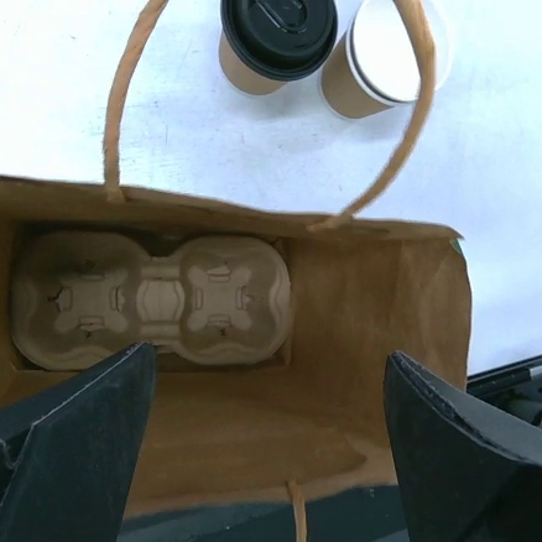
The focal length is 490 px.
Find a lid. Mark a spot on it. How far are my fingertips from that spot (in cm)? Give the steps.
Where the fingertips would meet: pixel (266, 358), depth ≈ 14.9 cm
Lid: pixel (283, 37), depth ≈ 34.6 cm
Ahead = object depth − fingertip depth = 34.6 − 14.9 = 19.7 cm
Right of the fingertips ≈ 0.5 cm
Down from the fingertips ≈ -20.7 cm
Straight-line distance = √(ahead² + right² + down²) = √(19.7² + 0.5² + (-20.7)²) = 28.6 cm
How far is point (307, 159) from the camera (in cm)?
46.4
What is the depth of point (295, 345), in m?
0.416
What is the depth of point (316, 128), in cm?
46.5
